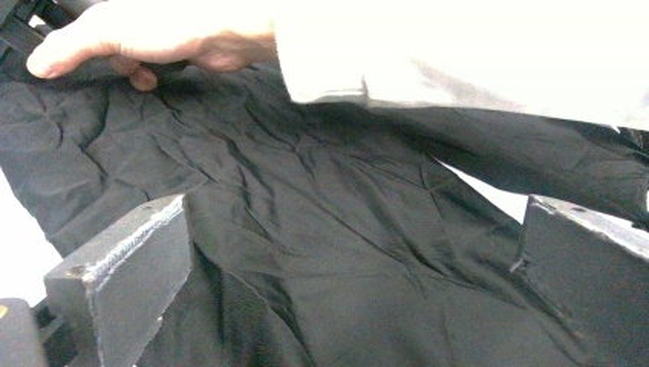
1. quick q: the wrinkled fabric seen at (320, 228) farther from cam than the spot at (178, 74)? Write 1 for yes and 0 for no.
0
2. Depth of the spot at (158, 104) minus depth of the spot at (92, 40)?
~4.8 cm
3. Estimate depth: the spot at (391, 181).
~21.0 cm
